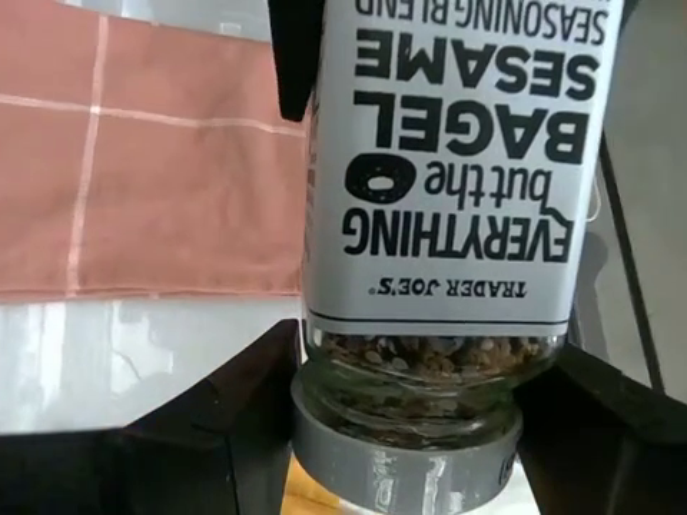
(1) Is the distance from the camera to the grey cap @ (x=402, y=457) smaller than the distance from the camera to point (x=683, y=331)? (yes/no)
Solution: yes
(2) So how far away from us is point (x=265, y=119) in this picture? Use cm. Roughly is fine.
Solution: The camera is 41 cm from point (x=265, y=119).
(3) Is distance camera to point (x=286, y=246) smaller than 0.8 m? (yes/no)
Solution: yes
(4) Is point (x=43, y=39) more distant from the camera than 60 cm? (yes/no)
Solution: no
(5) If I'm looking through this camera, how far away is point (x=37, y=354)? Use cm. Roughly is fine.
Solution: Looks like 32 cm.
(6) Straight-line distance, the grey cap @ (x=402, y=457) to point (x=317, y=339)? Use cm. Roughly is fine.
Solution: Around 2 cm, point to point.
